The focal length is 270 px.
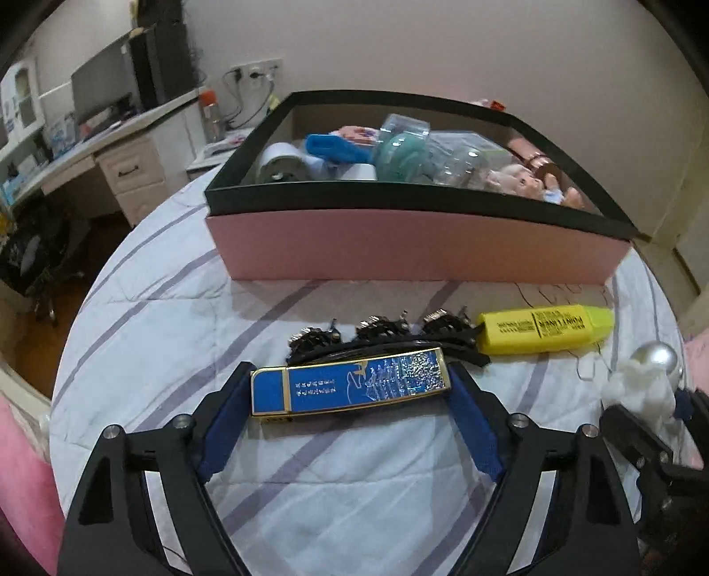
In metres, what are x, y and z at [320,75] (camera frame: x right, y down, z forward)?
(-0.119, -0.946, 0.922)

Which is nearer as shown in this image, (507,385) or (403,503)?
(403,503)

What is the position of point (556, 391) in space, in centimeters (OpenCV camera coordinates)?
(10.7, 5.1, 10.2)

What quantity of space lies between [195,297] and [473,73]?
1417mm

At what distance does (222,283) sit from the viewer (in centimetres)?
14.5

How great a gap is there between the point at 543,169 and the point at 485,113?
0.134 meters

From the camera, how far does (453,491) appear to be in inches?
3.15

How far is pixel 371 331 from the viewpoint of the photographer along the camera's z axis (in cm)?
11.6

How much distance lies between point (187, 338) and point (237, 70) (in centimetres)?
131.5

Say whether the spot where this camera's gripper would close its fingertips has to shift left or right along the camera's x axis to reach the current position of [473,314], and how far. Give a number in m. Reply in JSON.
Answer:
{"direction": "right", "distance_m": 0.067}

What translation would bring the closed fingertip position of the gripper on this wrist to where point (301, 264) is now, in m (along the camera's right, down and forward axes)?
(-0.024, -0.049, 0.009)

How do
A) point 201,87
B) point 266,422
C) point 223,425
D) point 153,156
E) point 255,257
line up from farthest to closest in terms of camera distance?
point 201,87 → point 153,156 → point 255,257 → point 266,422 → point 223,425

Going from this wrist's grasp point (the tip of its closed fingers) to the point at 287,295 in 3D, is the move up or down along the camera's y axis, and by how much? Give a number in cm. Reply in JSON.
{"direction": "up", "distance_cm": 3.3}

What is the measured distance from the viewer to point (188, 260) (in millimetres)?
156

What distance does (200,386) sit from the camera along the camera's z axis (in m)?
0.107

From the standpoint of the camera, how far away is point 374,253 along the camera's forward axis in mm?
134

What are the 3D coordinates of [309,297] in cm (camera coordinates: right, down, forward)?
(-2.0, 0.3, 14.1)

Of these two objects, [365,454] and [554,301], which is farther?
[554,301]

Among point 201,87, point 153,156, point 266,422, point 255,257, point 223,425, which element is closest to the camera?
point 223,425

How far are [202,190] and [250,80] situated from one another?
113.0 centimetres

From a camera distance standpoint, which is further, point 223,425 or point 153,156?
point 153,156

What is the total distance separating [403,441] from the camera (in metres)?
0.095

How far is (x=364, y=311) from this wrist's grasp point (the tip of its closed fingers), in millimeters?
27

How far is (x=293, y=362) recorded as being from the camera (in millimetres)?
110

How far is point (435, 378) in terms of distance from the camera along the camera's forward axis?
0.328 feet

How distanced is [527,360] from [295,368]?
0.371 feet
